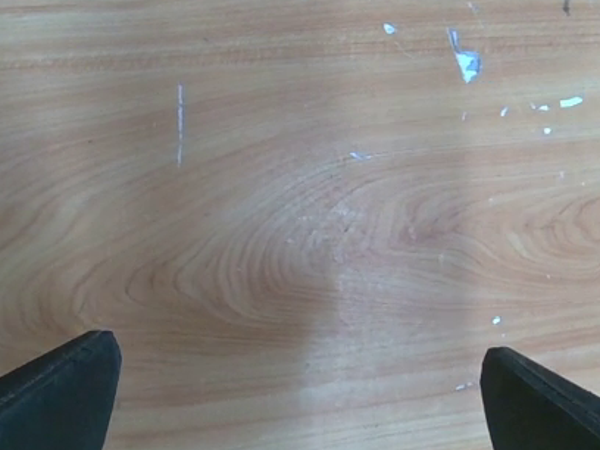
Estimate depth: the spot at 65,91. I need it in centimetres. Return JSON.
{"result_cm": 17.7}

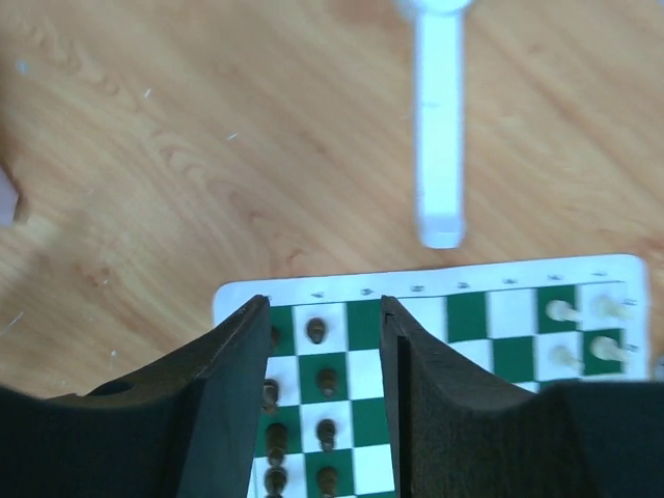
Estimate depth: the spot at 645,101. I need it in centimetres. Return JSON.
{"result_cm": 34.1}

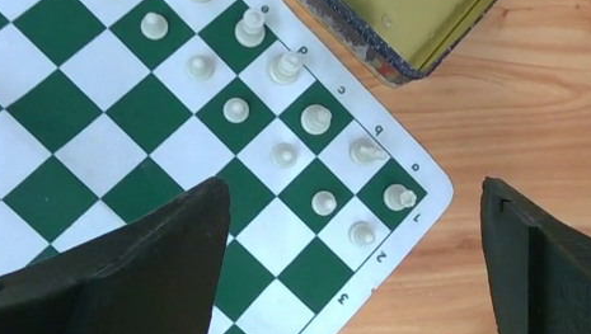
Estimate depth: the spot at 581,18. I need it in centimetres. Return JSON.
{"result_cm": 40.2}

